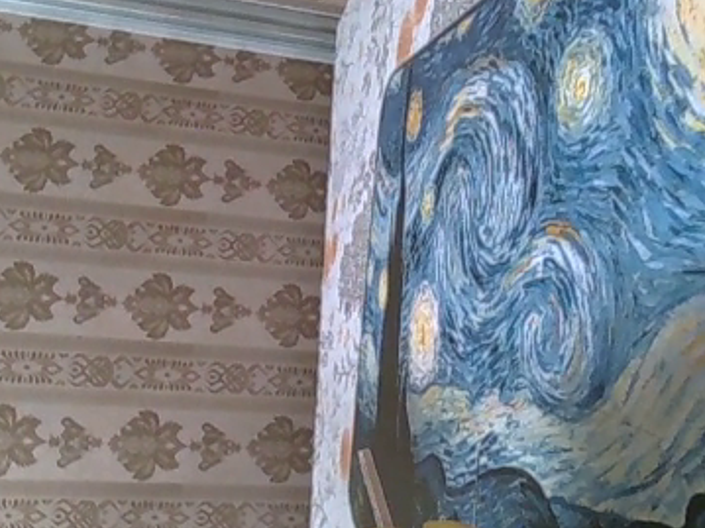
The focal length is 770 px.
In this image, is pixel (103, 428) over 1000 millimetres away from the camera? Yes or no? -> no
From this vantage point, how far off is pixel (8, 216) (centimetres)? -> 79.9
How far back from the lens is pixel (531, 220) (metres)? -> 0.114
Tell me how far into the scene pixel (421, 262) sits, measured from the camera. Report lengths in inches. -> 6.3
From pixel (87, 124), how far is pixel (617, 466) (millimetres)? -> 824
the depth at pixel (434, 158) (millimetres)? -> 159
